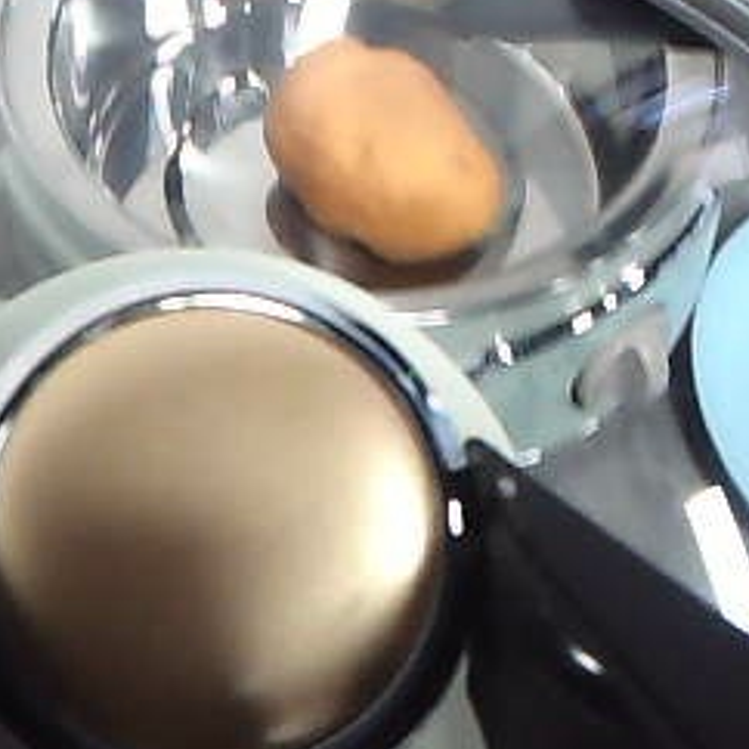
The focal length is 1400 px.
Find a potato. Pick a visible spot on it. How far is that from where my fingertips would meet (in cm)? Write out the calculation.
Where the fingertips would meet: pixel (208, 489), depth ≈ 13.3 cm
Potato: pixel (382, 147), depth ≈ 43.7 cm
Ahead = object depth − fingertip depth = 43.7 − 13.3 = 30.4 cm
Right of the fingertips ≈ 5.4 cm
Down from the fingertips ≈ -4.5 cm
Straight-line distance = √(ahead² + right² + down²) = √(30.4² + 5.4² + (-4.5)²) = 31.2 cm
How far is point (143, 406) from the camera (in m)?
0.112
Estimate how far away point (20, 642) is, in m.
0.107
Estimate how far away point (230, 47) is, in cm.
47.8
